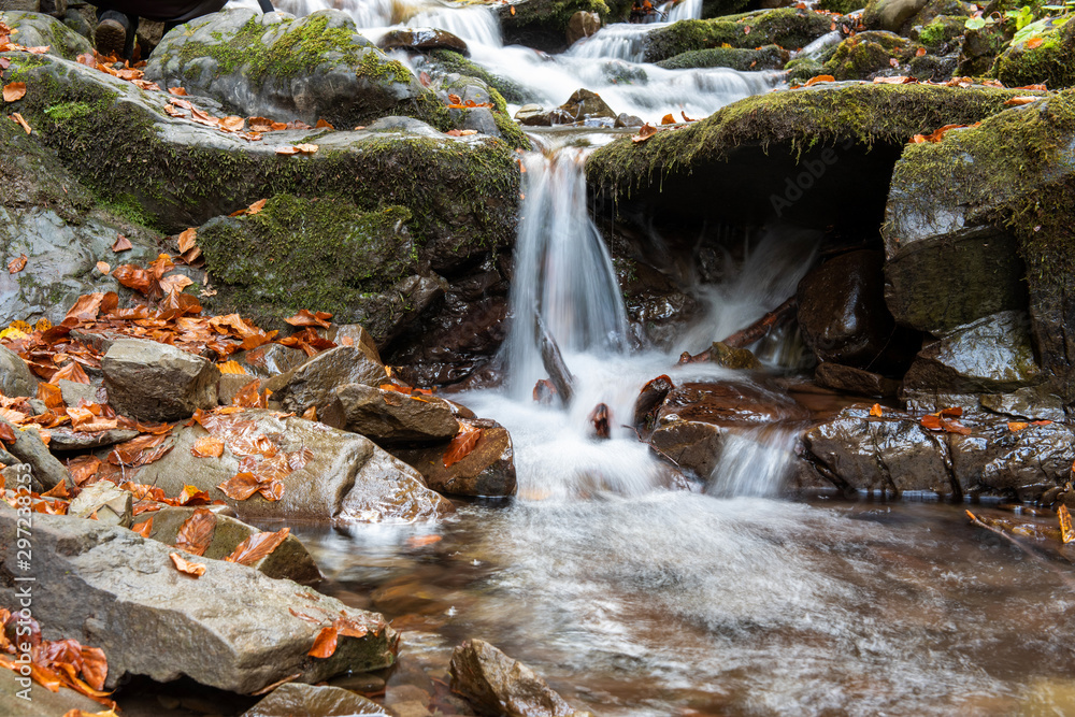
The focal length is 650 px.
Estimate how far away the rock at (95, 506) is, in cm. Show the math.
Endpoints: (69, 504), (131, 519)
Physical size ≈ 26.7 cm
Size in pixels = √((131 − 69)² + (519 − 504)²) = 64 px
Distance = focal length × physical size / size in pixels = 650 × 26.7 / 64 = 271.2 cm
